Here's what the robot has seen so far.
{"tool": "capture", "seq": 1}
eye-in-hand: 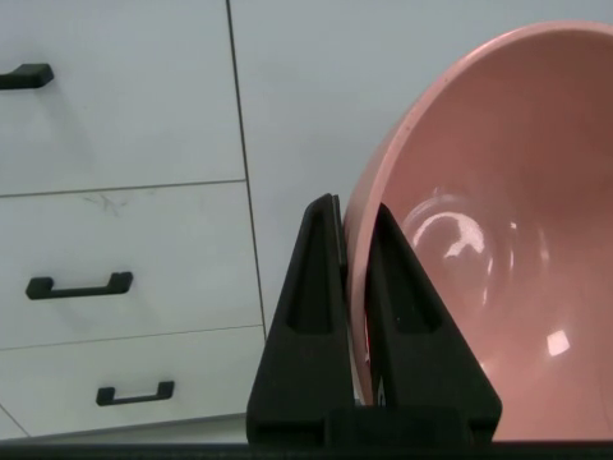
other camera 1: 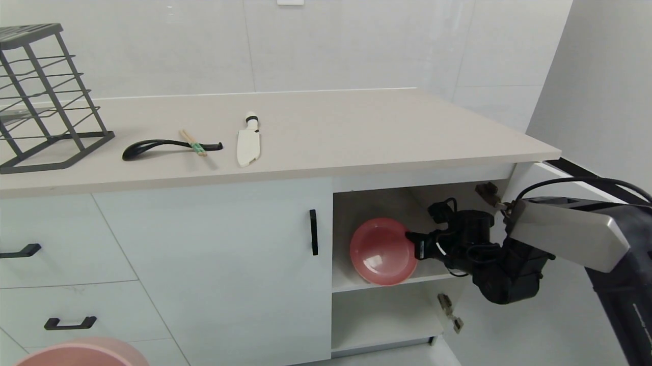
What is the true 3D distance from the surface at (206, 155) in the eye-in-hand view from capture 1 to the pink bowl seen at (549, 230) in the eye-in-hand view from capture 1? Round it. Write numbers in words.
Eleven inches.

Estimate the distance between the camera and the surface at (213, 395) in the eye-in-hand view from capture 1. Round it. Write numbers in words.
Twenty-four inches.

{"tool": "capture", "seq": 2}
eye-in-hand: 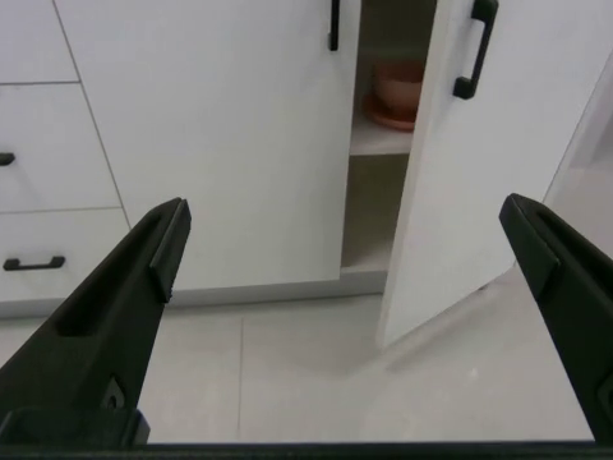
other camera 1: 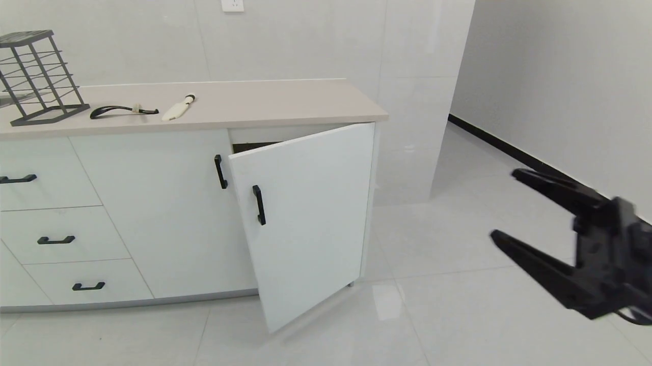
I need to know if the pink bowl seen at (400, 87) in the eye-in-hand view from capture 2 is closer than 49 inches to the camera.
Yes.

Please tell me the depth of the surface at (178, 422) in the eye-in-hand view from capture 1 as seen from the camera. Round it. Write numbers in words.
Twenty-nine inches.

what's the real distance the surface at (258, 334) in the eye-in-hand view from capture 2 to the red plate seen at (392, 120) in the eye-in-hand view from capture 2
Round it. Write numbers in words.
Twenty inches.

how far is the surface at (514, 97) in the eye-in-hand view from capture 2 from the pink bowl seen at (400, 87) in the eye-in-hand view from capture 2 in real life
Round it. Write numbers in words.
Ten inches.

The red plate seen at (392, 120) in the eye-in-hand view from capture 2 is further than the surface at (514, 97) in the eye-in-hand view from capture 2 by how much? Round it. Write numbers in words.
Eight inches.

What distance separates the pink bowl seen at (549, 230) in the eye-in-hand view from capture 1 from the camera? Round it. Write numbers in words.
Seven inches.

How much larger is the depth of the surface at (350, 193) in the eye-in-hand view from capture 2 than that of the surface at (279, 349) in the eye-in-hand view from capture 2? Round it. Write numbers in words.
Seven inches.

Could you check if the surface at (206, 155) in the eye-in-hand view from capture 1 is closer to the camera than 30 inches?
Yes.

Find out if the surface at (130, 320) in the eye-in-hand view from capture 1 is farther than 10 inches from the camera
Yes.

